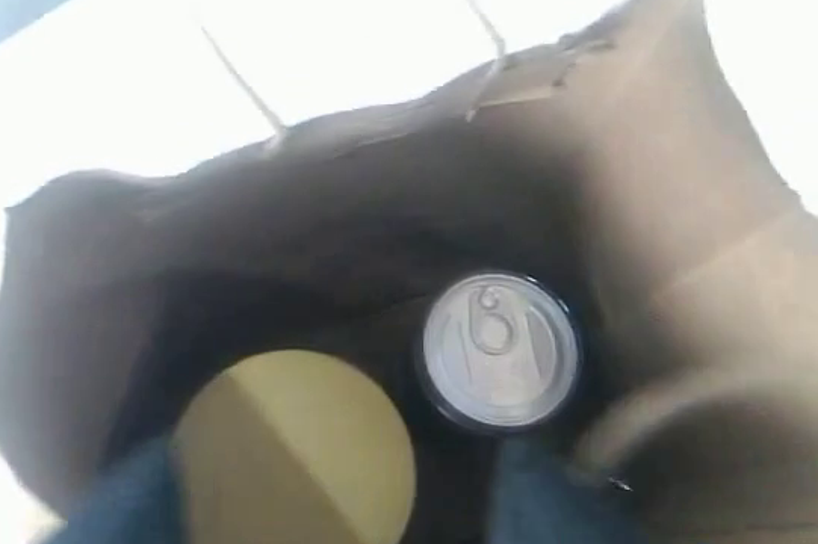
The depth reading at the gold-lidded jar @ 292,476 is 274 mm.
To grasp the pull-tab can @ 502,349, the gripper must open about 70 mm.
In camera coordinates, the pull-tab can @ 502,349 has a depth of 326 mm.
